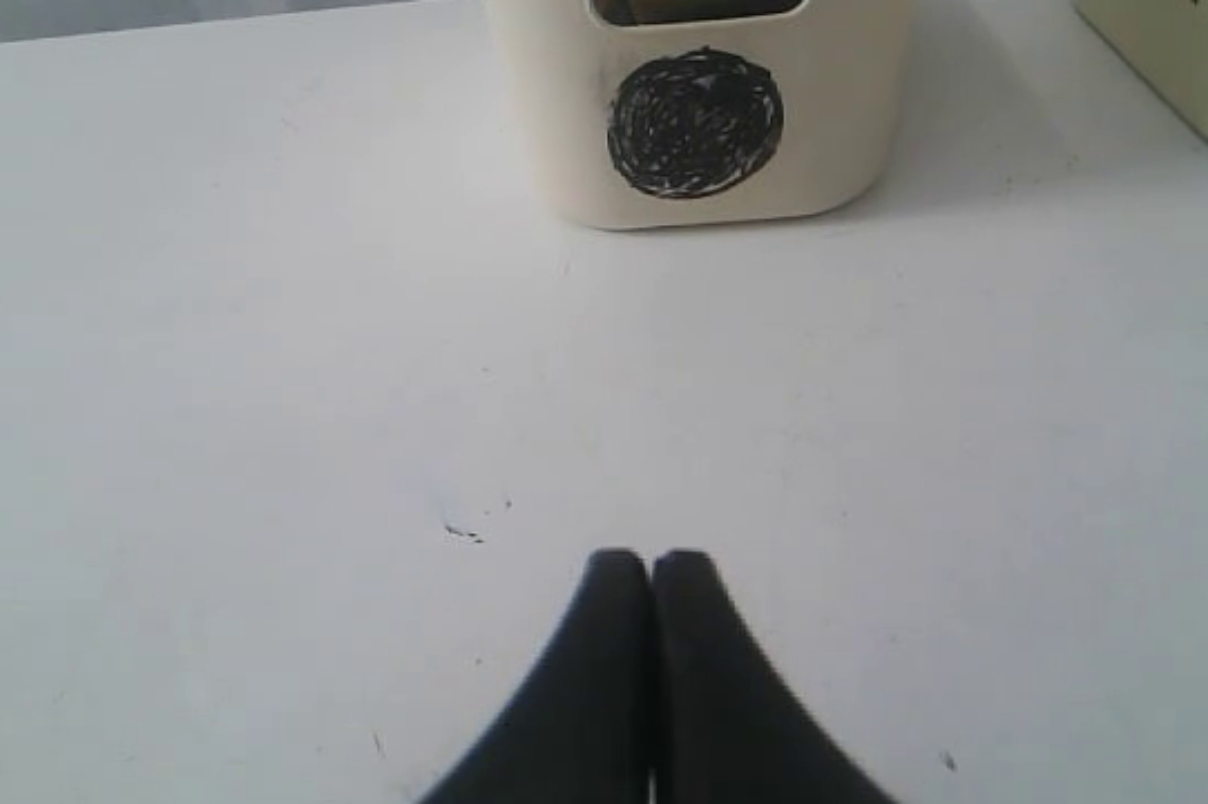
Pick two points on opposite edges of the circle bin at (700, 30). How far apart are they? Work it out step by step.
Actual size ≈ 13.9 cm
Edges: (494, 40), (905, 40)
Size in pixels = 905 − 494 = 411 px
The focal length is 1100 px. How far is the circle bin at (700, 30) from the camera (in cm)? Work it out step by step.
Distance from the camera = focal length × actual size / size in pixels = 1100 × 13.9 / 411 = 37.2 cm
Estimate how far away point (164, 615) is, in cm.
28.8
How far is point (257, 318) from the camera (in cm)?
40.3
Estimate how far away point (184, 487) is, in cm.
32.8
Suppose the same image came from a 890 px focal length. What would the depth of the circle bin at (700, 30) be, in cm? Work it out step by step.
Distance from the camera = focal length × actual size / size in pixels = 890 × 13.9 / 411 = 30.1 cm
